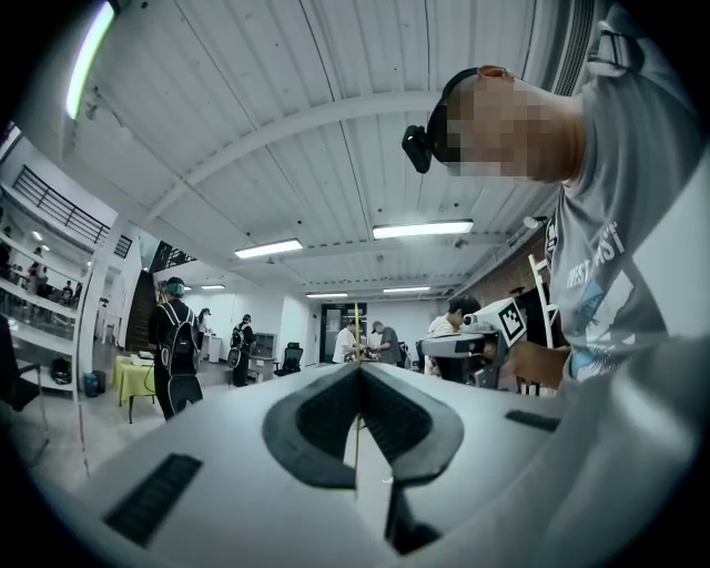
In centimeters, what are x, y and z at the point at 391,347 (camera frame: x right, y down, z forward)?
(63.1, 112.2, 279.8)

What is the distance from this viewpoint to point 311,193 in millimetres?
1753

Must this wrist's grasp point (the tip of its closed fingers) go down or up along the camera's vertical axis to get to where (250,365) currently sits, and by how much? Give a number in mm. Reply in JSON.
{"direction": "down", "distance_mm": 1807}

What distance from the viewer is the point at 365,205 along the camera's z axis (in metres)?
1.954

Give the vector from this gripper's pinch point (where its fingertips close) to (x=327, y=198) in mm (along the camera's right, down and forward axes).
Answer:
(-328, -1069, 1727)

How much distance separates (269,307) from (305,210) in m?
2.757

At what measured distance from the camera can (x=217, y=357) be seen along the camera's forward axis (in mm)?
3399

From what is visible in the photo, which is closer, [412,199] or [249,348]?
[412,199]

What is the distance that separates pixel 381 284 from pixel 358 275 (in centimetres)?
64.1

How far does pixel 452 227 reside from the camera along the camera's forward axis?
1720mm

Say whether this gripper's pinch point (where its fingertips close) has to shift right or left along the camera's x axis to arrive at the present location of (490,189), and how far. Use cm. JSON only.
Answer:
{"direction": "right", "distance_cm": 158.5}

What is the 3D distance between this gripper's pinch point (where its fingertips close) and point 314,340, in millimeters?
4777

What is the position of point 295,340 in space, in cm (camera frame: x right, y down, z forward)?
(-152.1, 144.1, 404.8)

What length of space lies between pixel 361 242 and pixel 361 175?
1243 mm

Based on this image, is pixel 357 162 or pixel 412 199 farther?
pixel 412 199

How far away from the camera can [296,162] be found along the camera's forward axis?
1360 mm

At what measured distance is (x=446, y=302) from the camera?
448.1cm

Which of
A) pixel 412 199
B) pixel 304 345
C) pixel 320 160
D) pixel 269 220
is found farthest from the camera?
pixel 304 345

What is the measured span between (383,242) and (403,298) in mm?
2308

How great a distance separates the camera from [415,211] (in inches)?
79.16

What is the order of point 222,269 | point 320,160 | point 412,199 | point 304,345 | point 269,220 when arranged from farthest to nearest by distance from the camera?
1. point 304,345
2. point 222,269
3. point 269,220
4. point 412,199
5. point 320,160

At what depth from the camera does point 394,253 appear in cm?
309.2

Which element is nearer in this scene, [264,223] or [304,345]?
[264,223]

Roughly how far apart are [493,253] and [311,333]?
4.723 m

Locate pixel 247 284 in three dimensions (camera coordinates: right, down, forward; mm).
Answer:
(-2861, 15, 4042)

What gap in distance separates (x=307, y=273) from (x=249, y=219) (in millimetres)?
2067

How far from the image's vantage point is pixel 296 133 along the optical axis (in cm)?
108.6
